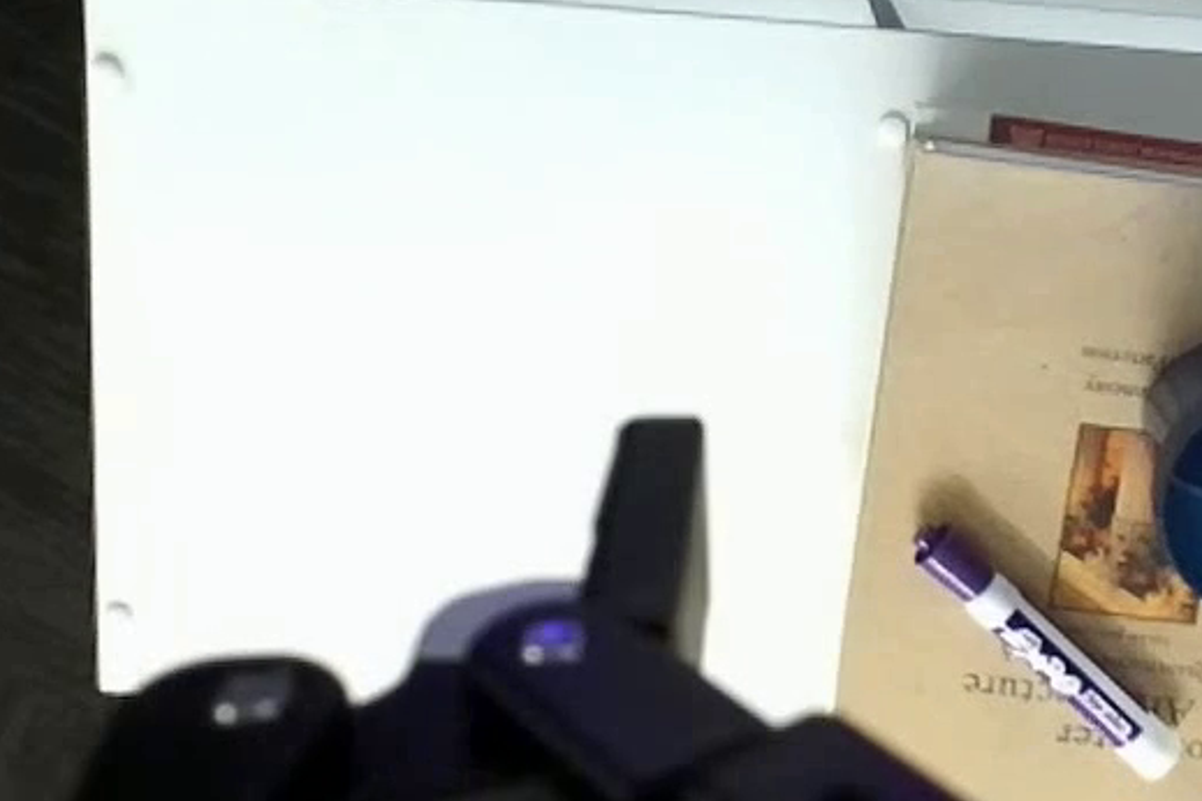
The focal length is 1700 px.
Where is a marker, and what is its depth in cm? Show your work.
Location: (1145, 744)
Endpoints: (920, 536), (1170, 767)
Size in pixels = √((1170 - 920)² + (767 - 536)²) = 340 px
Real size ≈ 12.2 cm
Distance = focal length × real size / size in pixels = 1700 × 12.2 / 340 = 61.0 cm
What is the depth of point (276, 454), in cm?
68.2
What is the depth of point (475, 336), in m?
0.672
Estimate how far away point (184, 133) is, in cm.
64.9
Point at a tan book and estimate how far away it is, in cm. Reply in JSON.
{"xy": [1082, 262], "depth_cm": 56.7}
